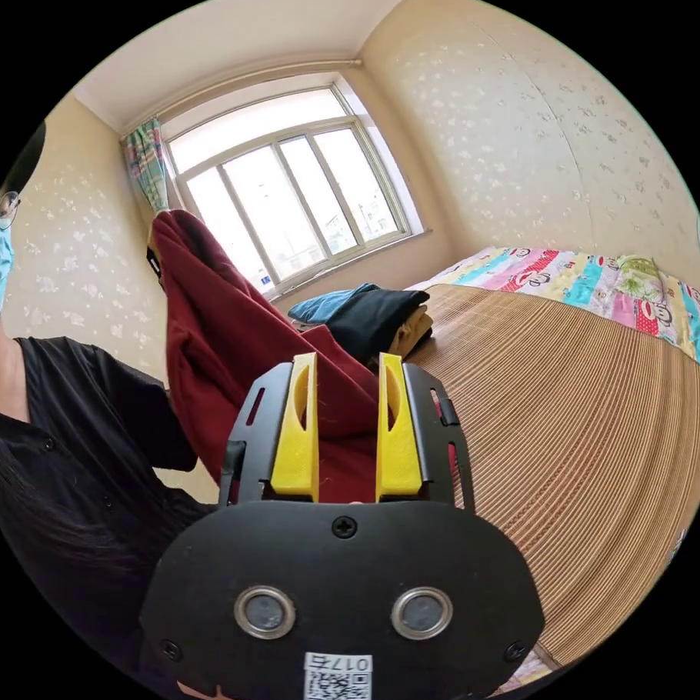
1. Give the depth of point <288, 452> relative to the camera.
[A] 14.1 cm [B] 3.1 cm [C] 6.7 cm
[C] 6.7 cm
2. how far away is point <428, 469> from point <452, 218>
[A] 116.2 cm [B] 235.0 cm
[B] 235.0 cm
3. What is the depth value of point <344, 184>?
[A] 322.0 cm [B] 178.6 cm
[B] 178.6 cm
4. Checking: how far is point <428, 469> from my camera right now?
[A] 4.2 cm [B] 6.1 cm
[B] 6.1 cm
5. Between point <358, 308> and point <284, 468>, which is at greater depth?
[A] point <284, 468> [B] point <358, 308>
[B] point <358, 308>
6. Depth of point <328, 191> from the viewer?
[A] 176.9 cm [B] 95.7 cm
[A] 176.9 cm
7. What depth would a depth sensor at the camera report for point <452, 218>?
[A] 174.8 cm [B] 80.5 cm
[A] 174.8 cm
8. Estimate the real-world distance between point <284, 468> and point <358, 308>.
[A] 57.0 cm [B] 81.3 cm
[B] 81.3 cm
